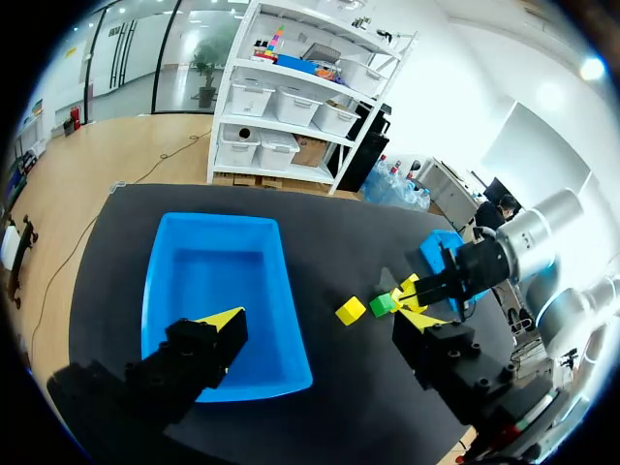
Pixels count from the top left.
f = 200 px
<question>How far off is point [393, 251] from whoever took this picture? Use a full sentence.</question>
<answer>The distance from the camera to point [393, 251] comes out to 48.4 centimetres.</answer>
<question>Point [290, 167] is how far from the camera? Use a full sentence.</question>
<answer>The camera sees point [290, 167] at a depth of 164.9 centimetres.</answer>
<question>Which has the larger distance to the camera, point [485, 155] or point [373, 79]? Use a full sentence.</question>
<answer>Of point [485, 155] and point [373, 79], the more distant from the viewpoint is point [485, 155].</answer>
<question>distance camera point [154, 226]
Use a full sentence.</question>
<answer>From the viewpoint of this photo, point [154, 226] is 26.3 centimetres away.</answer>
